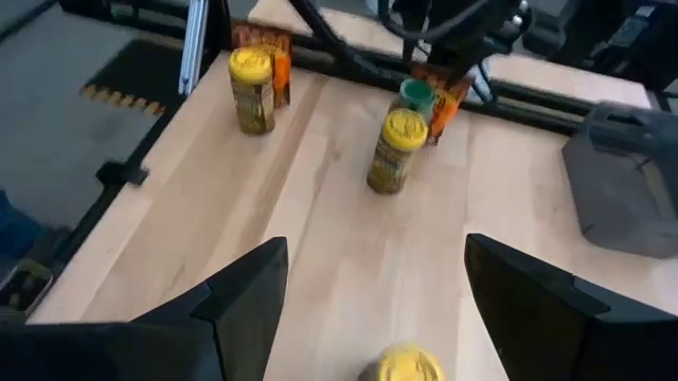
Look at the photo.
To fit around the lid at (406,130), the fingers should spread 5cm.
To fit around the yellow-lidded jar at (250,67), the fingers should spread 5cm.
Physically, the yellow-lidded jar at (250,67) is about 11cm in length.
